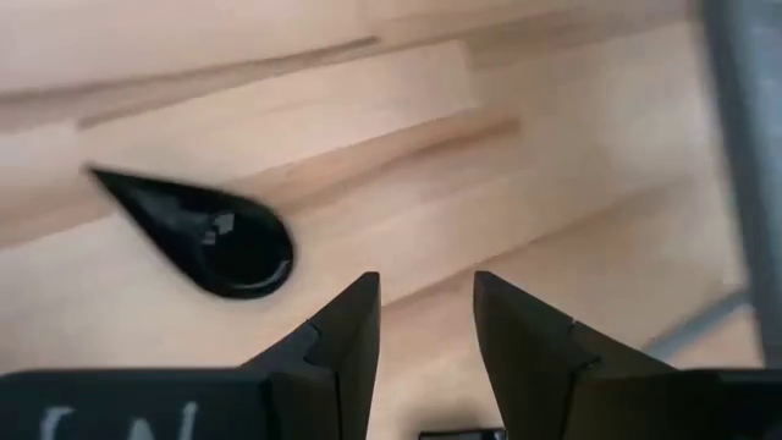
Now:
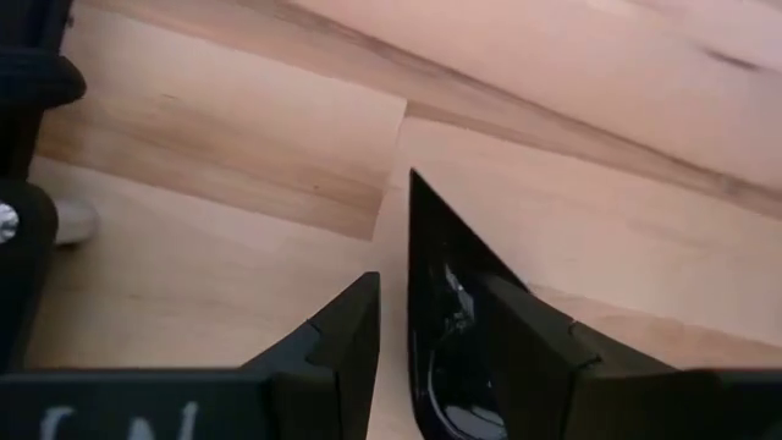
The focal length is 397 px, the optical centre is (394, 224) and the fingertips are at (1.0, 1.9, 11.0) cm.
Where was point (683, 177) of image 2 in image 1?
[278, 69]
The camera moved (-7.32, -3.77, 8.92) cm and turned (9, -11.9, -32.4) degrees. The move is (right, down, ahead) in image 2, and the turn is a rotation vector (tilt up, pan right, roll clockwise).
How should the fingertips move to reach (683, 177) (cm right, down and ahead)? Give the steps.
In image 1: (278, 69)
Lens distortion: small
With the camera's turn undone = (278, 69) rotated by (-9, 11.9, 32.4) degrees = (440, 123)
Parallax in x = 440 − 683 = -243 px
Pixels from centre = 440 − 394 = 46 px
Depth = (focal length × move right − pixels from centre × move ahead) ÷ parallax = (397 × (-7.32) − 46 × 8.92) ÷ (-243) = (-2906.04 − 410.32) ÷ (-243) = -3316.36 ÷ (-243) = 13.6 cm
Right of the camera = (x − centre x) × depth ÷ focal length = (683 − 394) × 13.6 ÷ 397 = 9.9 cm
Down from the camera = (y − centre y) × depth ÷ focal length = (177 − 224) × 13.6 ÷ 397 = -1.6 cm
Offset = (right, down, depth) − fingertips = (9.9, -1.6, 13.6) − (1.0, 1.9, 11.0) = (8.9, -3.5, 2.6) cm
Would the fingertips close on that exact spot? no
